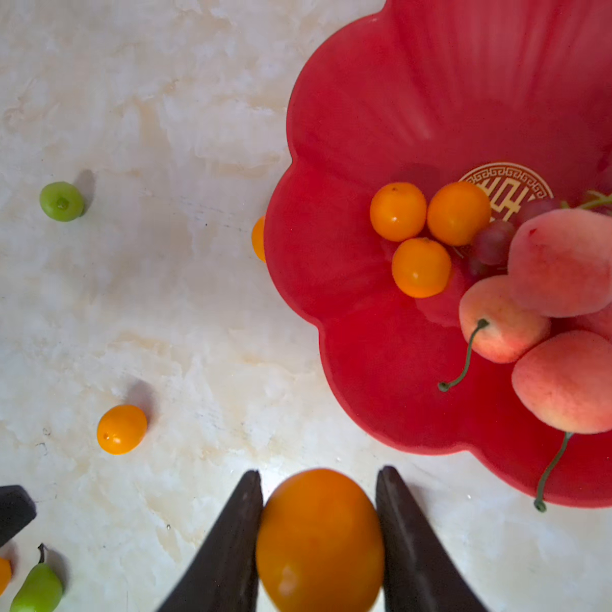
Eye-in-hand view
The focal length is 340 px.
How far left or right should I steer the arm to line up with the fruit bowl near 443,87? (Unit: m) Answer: right by 0.074 m
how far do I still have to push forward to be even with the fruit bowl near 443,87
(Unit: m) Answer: around 0.163 m
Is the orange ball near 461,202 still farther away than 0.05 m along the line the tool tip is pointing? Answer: yes
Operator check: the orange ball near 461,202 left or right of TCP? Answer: right
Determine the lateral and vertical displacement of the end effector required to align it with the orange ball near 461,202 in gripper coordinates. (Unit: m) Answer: right by 0.076 m / up by 0.045 m
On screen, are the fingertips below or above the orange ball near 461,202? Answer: below
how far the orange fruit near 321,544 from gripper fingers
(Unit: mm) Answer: around 19 mm
